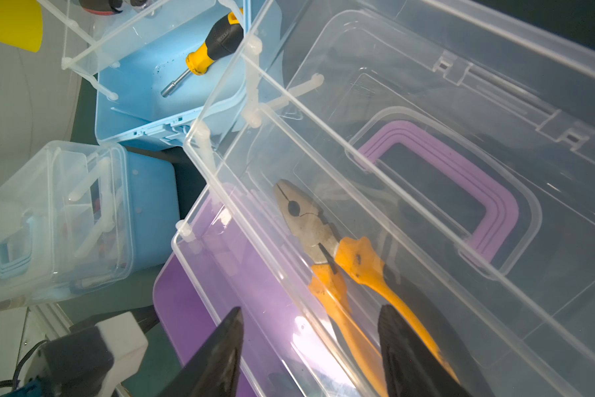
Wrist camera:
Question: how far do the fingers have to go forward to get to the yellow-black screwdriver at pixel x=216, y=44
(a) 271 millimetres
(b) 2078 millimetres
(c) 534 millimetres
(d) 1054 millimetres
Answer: a

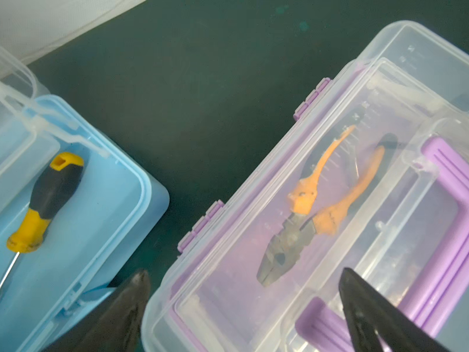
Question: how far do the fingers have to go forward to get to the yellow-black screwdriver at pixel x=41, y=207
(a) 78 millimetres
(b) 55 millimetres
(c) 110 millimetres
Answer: c

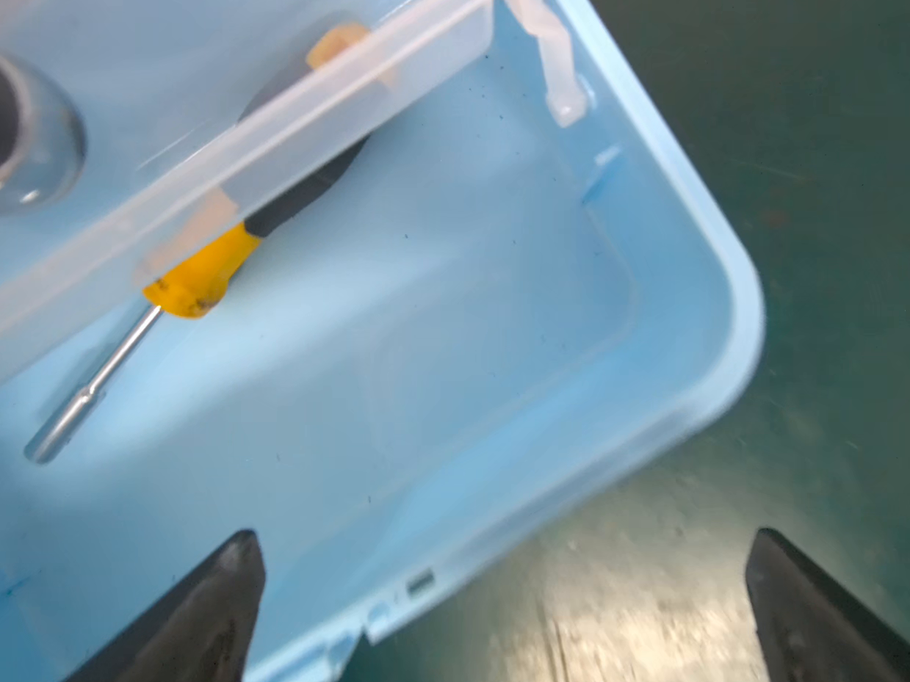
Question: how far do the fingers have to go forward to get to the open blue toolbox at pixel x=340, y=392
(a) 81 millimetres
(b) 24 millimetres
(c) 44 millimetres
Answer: a

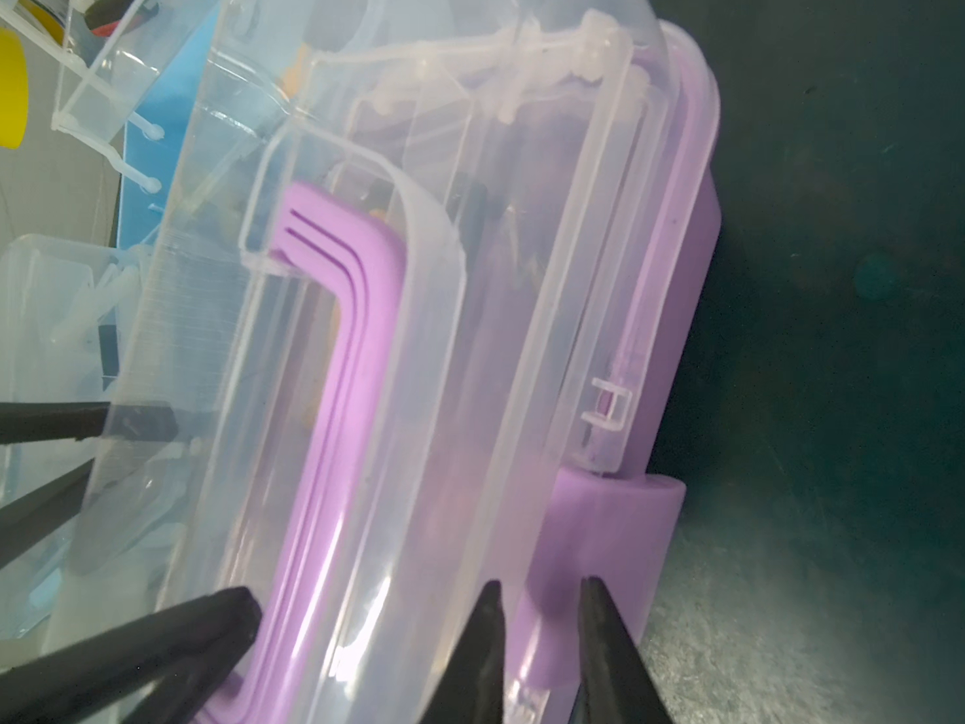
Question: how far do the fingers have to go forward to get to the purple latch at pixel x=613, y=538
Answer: 20 millimetres

